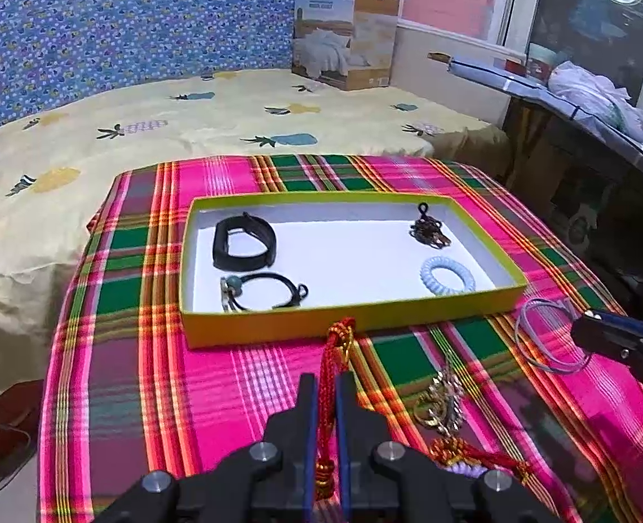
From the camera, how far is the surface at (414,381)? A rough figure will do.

From the lens, the surface at (414,381) is about 0.22 metres away.

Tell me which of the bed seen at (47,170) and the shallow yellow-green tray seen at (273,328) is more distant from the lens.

As for the bed seen at (47,170) and the shallow yellow-green tray seen at (273,328), the farther away is the bed.

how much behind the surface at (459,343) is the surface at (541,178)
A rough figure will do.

Relative to the surface at (459,343), the surface at (541,178) is further back by 0.87 metres.

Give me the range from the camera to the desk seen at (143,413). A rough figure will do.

The estimated depth of the desk seen at (143,413) from the camera is 0.17 metres.

